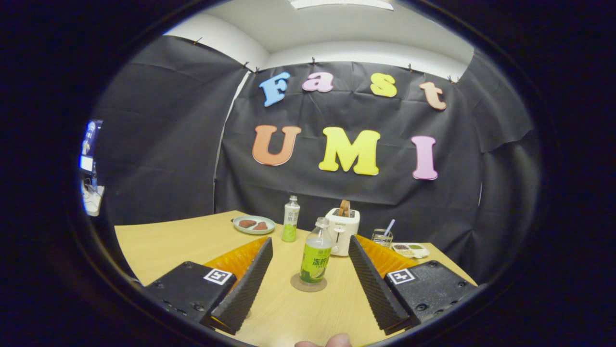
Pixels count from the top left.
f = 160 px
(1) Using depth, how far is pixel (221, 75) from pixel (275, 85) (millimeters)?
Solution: Approx. 539 millimeters.
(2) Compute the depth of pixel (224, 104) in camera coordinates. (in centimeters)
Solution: Approx. 98.2 centimeters.
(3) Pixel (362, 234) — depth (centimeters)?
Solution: Approx. 75.0 centimeters.
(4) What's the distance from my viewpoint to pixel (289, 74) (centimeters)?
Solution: Approx. 96.4 centimeters.
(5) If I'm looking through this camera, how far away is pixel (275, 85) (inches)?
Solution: Approx. 38.6 inches.
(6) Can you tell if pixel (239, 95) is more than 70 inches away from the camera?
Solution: Nope.
